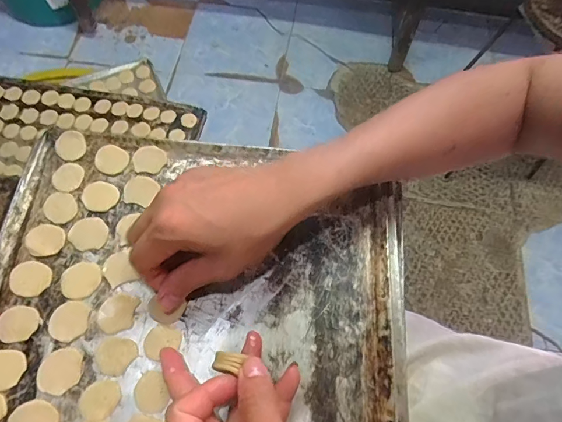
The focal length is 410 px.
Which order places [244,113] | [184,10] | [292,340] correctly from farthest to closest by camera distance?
[184,10] > [244,113] > [292,340]

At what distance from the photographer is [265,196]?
0.915 ft

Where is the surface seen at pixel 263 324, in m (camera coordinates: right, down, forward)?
(-0.014, 0.093, 0.336)

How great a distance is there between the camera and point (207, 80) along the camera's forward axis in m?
1.513

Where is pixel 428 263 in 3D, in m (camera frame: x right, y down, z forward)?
(0.445, 0.157, 1.228)

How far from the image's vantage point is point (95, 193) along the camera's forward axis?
37.3 centimetres

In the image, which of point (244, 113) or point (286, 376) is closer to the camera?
point (286, 376)

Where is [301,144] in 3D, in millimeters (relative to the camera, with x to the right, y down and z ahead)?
(71, -235, 1436)

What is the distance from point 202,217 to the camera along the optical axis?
0.895 feet

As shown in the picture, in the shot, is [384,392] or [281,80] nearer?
[384,392]

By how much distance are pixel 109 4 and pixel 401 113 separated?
73.09 inches

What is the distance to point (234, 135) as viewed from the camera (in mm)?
1452

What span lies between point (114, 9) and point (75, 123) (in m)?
1.319

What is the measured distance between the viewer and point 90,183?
37.7 centimetres

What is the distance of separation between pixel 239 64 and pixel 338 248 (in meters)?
1.369

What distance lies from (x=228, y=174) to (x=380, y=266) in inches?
6.20

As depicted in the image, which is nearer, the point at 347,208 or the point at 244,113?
the point at 347,208

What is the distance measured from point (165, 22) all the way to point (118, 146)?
160.1 cm

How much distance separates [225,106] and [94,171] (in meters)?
1.147

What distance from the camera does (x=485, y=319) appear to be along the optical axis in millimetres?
1156

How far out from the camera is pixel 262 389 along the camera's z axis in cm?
25.1

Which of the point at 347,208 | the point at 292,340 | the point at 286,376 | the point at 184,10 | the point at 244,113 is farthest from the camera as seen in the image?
the point at 184,10

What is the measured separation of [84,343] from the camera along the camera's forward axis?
12.63 inches
